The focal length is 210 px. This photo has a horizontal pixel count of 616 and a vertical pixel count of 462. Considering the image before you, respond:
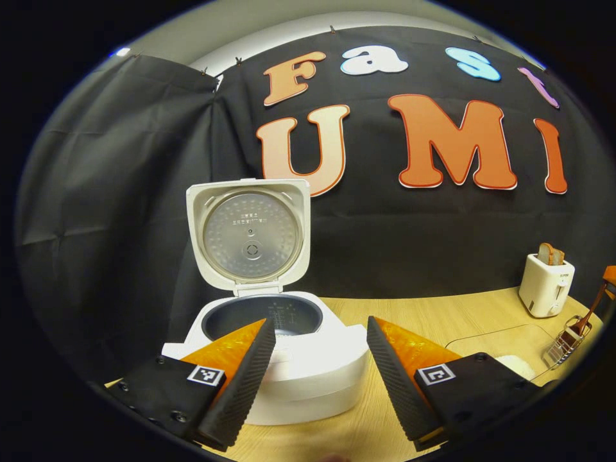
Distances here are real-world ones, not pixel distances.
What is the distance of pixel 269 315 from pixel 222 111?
99.9 centimetres

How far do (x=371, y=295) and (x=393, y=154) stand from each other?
0.49 meters

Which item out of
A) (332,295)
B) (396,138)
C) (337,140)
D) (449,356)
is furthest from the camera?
(332,295)

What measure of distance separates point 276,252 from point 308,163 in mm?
335

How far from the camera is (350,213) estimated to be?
1.857ft

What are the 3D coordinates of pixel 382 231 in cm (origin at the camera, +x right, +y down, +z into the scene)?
(20.5, 0.3, 54.1)

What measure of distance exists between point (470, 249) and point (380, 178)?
345mm

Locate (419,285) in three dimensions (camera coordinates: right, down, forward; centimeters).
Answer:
(33.9, 18.8, 54.2)

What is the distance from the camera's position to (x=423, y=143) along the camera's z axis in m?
0.42

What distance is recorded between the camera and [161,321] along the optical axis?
53.6 cm

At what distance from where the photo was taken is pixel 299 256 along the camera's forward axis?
434mm

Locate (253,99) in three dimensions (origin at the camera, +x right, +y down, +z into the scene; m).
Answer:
(-0.237, -0.632, 0.678)

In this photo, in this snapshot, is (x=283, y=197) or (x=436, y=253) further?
(x=436, y=253)

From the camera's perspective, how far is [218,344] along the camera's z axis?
9.8 centimetres

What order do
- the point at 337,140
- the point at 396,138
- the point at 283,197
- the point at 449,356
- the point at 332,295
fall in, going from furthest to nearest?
the point at 332,295 → the point at 337,140 → the point at 396,138 → the point at 283,197 → the point at 449,356

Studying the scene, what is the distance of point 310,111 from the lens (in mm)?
562

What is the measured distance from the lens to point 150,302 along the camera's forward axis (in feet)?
1.70

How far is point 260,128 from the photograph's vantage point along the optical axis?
662 mm

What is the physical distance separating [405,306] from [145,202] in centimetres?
94.6

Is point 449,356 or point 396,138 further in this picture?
point 396,138

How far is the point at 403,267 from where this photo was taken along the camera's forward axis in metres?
0.55

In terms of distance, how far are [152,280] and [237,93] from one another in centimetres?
97.6

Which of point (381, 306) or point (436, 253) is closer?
point (436, 253)
